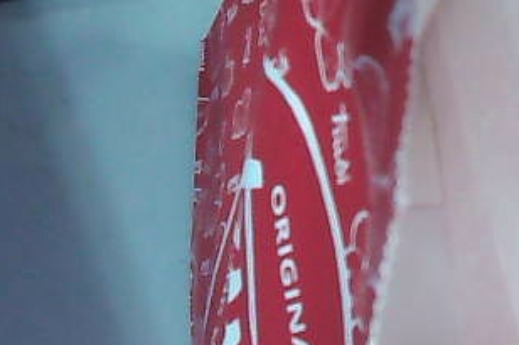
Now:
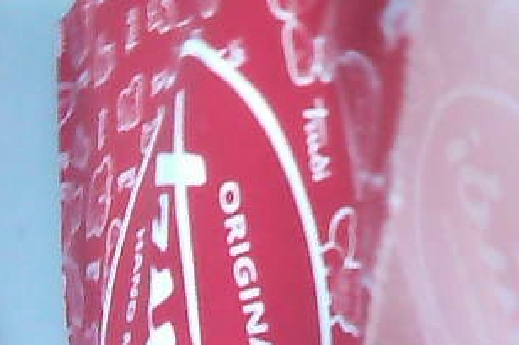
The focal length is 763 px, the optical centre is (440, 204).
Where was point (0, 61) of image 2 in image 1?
[167, 105]
